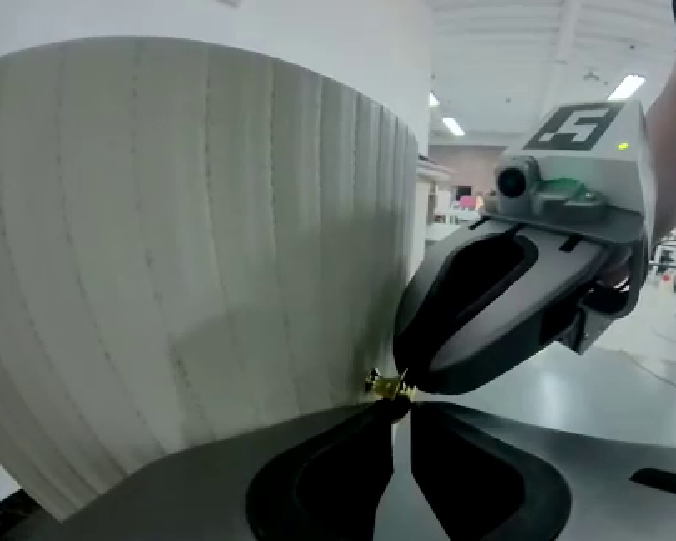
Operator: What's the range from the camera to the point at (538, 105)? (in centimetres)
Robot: Roughly 302.6 centimetres.
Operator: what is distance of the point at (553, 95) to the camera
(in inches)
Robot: Looks like 95.5 inches.
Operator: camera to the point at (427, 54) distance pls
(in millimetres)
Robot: Depth: 1802 millimetres.
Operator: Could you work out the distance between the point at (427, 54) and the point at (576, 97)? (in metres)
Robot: They're about 2.704 metres apart.
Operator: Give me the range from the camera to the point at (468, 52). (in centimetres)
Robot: Depth: 233.6 centimetres.
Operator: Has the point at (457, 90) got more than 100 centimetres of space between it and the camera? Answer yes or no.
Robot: yes
